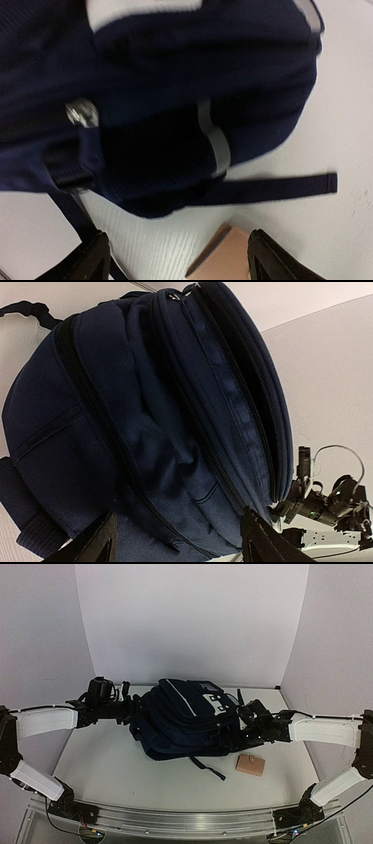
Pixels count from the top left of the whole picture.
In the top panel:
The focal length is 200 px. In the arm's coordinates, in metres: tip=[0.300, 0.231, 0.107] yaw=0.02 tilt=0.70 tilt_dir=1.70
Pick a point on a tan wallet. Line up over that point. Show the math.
Tan wallet: pixel (224, 257)
Spot straight below the gripper: (194, 214)
Offset right in the picture ≈ 0.030 m
Offset up in the picture ≈ -0.043 m
Picture right, in the arm's axes = (cos(yaw), sin(yaw)) = (cos(0.02), sin(0.02)) = (1.000, 0.020)
Picture up, in the arm's axes = (-sin(yaw), cos(yaw)) = (-0.020, 1.000)
Move = offset right * picture right + offset up * picture up = 0.030 * (1.000, 0.020) + (-0.043) * (-0.020, 1.000) = (0.031, -0.042) m
New position = tip + move = (0.300, 0.231) + (0.031, -0.042) = (0.331, 0.189) m
Length of the move = sqrt(0.031^2 + (-0.042)^2) = 0.052 m
Lined up before the move (within 0.02 m)? 0.052 >= 0.02, so no
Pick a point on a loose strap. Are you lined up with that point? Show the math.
Loose strap: pixel (274, 185)
Spot straight below the gripper: (194, 214)
Offset right in the picture ≈ 0.086 m
Offset up in the picture ≈ 0.025 m
Picture right, in the arm's axes = (cos(yaw), sin(yaw)) = (cos(0.02), sin(0.02)) = (1.000, 0.020)
Picture up, in the arm's axes = (-sin(yaw), cos(yaw)) = (-0.020, 1.000)
Move = offset right * picture right + offset up * picture up = 0.086 * (1.000, 0.020) + 0.025 * (-0.020, 1.000) = (0.085, 0.027) m
New position = tip + move = (0.300, 0.231) + (0.085, 0.027) = (0.385, 0.258) m
Length of the move = sqrt(0.085^2 + 0.027^2) = 0.089 m
Lined up (within 0.02 m)? 0.089 >= 0.02, so no
